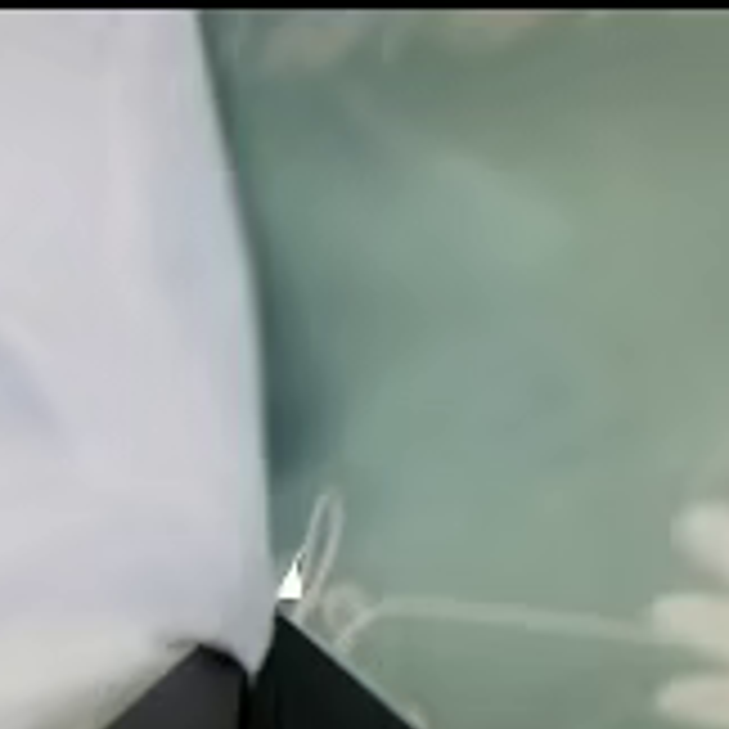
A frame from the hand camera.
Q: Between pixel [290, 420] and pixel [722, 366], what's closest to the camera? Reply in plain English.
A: Pixel [722, 366] is closer.
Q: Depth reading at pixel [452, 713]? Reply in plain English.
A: 27.0 cm, roughly.
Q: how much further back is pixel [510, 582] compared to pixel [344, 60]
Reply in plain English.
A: Roughly 3.8 cm.
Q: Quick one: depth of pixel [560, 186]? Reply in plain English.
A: Somewhere near 20.3 cm.
